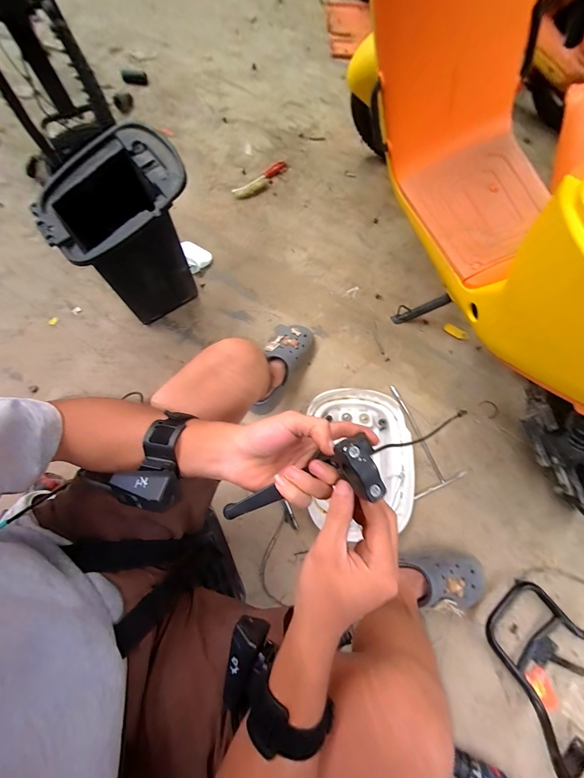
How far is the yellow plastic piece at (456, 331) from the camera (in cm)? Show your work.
Endpoints: (443, 325), (467, 338)
Actual size ≈ 8.2 cm
Size in pixels = √((467 − 443)² + (338 − 325)²) = 27 px
Focal length ≈ 290 px
Distance from the camera = focal length × actual size ÷ size in pixels = 290 × 8.2 ÷ 27 = 88.1 cm
